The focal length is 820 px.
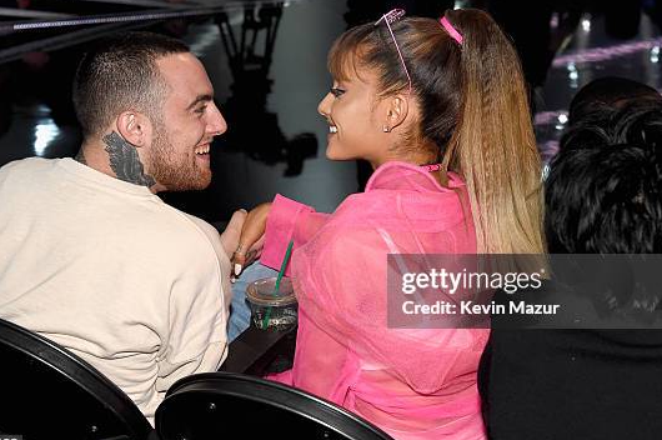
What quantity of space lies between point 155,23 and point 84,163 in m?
5.29

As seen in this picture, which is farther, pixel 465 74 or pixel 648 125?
pixel 465 74

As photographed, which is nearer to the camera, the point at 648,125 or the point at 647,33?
the point at 648,125

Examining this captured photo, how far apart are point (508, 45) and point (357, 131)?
290 millimetres

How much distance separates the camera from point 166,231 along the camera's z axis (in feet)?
3.99

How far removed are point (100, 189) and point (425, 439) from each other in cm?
68

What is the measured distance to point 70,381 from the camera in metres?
1.06

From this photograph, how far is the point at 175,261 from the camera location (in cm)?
121

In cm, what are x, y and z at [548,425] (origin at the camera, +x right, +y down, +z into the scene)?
(26, 25, 100)

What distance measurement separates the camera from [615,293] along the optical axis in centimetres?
97

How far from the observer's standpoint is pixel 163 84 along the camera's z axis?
1.44 m

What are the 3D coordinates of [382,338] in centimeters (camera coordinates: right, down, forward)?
(8, 19, 130)

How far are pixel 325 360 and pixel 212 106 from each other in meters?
0.53

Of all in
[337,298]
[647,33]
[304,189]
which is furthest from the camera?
[647,33]

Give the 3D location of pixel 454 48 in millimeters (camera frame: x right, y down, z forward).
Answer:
(203, -283, 1345)

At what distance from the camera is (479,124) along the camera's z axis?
1.33 meters

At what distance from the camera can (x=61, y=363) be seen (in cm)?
105

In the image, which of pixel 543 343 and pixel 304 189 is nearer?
pixel 543 343

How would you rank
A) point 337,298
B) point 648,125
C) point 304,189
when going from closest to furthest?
point 648,125
point 337,298
point 304,189

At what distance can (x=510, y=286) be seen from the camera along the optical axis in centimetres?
121

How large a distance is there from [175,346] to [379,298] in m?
0.33

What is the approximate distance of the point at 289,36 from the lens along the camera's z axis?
571 centimetres

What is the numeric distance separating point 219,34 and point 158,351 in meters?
4.91
